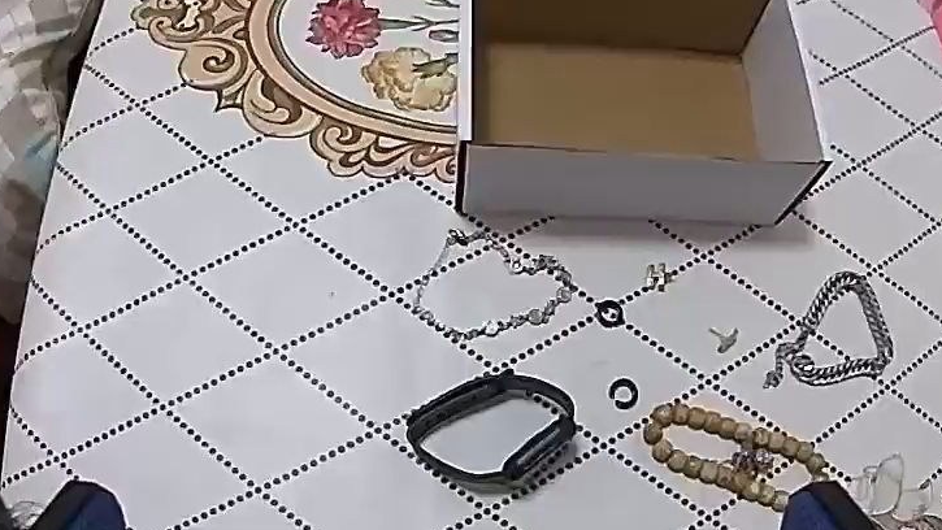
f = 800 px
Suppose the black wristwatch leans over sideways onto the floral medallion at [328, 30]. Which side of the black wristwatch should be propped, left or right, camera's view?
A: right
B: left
B

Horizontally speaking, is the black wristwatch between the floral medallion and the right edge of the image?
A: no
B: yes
B

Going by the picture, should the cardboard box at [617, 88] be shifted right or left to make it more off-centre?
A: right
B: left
A

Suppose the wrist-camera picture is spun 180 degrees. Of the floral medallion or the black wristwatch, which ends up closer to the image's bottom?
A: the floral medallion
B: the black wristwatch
A

